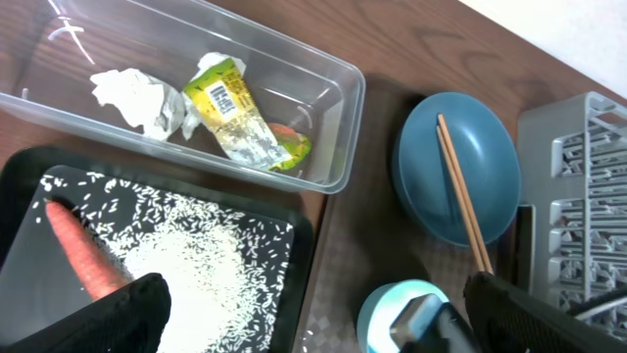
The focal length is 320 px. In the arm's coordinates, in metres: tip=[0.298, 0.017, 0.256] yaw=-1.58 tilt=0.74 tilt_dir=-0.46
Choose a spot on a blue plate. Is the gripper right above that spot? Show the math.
Blue plate: at (480, 136)
Spot straight below the gripper: (222, 252)
Offset right in the image ≈ 0.350 m
Offset up in the image ≈ 0.163 m
Image right, in the arm's axes = (cos(yaw), sin(yaw)) = (cos(-1.58), sin(-1.58)) = (-0.009, -1.000)
Image up, in the arm's axes = (-sin(yaw), cos(yaw)) = (1.000, -0.009)
Move = offset right × image right + offset up × image up = 0.350 × (-0.009, -1.000) + 0.163 × (1.000, -0.009) = (0.160, -0.351) m
Goal = tip + move = (0.298, 0.017) + (0.160, -0.351) = (0.458, -0.334) m
Distance to move = √(0.160² + (-0.351)²) = 0.386 m
Lined up (within 0.02 m)? 0.386 ≥ 0.02, so no
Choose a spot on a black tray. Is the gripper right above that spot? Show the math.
Black tray: at (26, 166)
Spot straight below the gripper: (222, 252)
Offset right in the image ≈ -0.177 m
Offset up in the image ≈ 0.076 m
Image right, in the arm's axes = (cos(yaw), sin(yaw)) = (cos(-1.58), sin(-1.58)) = (-0.009, -1.000)
Image up, in the arm's axes = (-sin(yaw), cos(yaw)) = (1.000, -0.009)
Move = offset right × image right + offset up × image up = -0.177 × (-0.009, -1.000) + 0.076 × (1.000, -0.009) = (0.078, 0.176) m
Goal = tip + move = (0.298, 0.017) + (0.078, 0.176) = (0.376, 0.193) m
Distance to move = √(0.078² + 0.176²) = 0.193 m
Lined up (within 0.02 m)? 0.193 ≥ 0.02, so no
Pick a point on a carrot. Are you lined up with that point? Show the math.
Carrot: at (101, 278)
Spot straight below the gripper: (222, 252)
Offset right in the image ≈ -0.104 m
Offset up in the image ≈ -0.021 m
Image right, in the arm's axes = (cos(yaw), sin(yaw)) = (cos(-1.58), sin(-1.58)) = (-0.009, -1.000)
Image up, in the arm's axes = (-sin(yaw), cos(yaw)) = (1.000, -0.009)
Move = offset right × image right + offset up × image up = -0.104 × (-0.009, -1.000) + (-0.021) × (1.000, -0.009) = (-0.020, 0.104) m
Goal = tip + move = (0.298, 0.017) + (-0.020, 0.104) = (0.278, 0.121) m
Distance to move = √((-0.020)² + 0.104²) = 0.106 m
Lined up (within 0.02 m)? 0.106 ≥ 0.02, so no
